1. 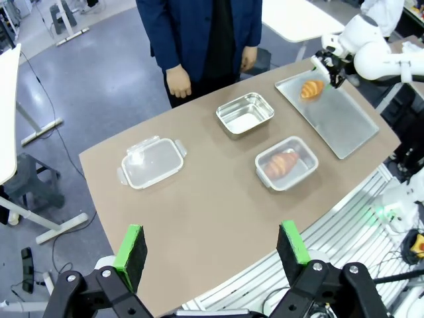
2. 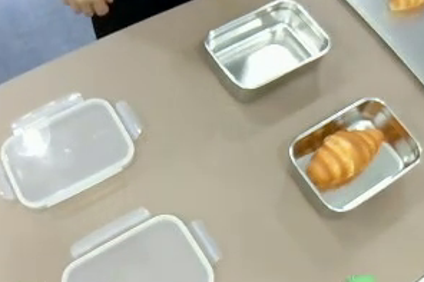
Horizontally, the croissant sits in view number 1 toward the right.
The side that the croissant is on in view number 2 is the right.
